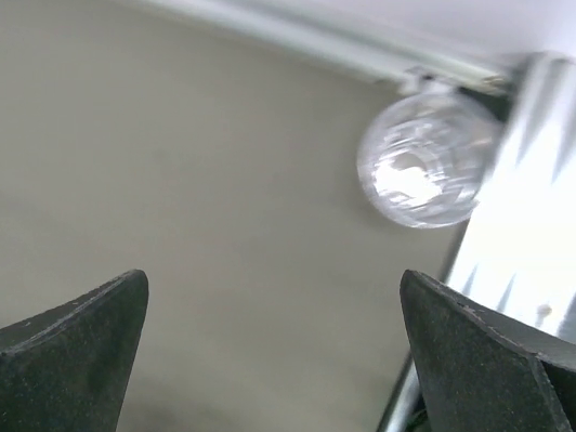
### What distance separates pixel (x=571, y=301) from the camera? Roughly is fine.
13 in.

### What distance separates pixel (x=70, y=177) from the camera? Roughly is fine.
15 in.

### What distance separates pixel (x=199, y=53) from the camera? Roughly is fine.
15 in.

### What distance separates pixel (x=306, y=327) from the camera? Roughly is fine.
14 in.

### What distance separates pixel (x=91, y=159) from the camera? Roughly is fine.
15 in.

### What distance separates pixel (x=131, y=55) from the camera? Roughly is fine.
15 in.

